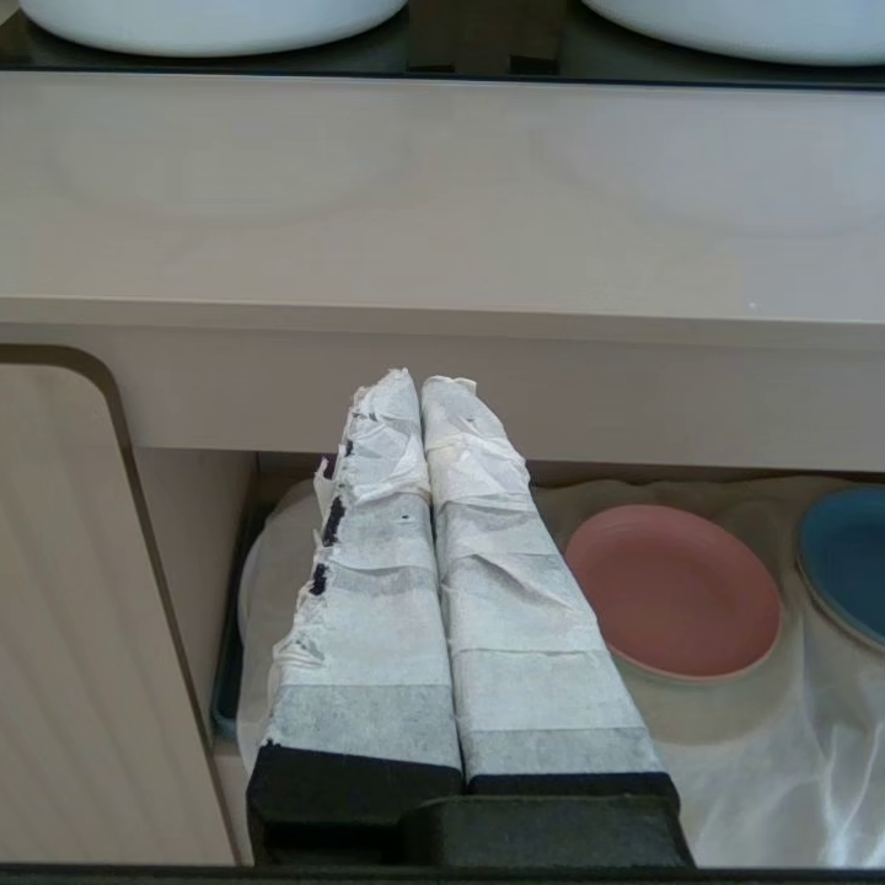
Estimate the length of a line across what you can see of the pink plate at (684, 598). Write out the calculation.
Real size ≈ 18.7 cm
Edge pixels: (638, 505), (722, 675)
Apparent size = √((722 − 638)² + (675 − 505)²) = 190 px
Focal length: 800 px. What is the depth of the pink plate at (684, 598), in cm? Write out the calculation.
Depth = focal length × real size ÷ apparent size = 800 × 18.7 ÷ 190 = 78.7 cm
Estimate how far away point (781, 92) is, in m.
0.540
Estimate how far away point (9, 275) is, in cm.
37.1
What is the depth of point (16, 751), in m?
0.686
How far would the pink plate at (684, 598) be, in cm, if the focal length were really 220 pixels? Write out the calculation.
Depth = focal length × real size ÷ apparent size = 220 × 18.7 ÷ 190 = 21.7 cm
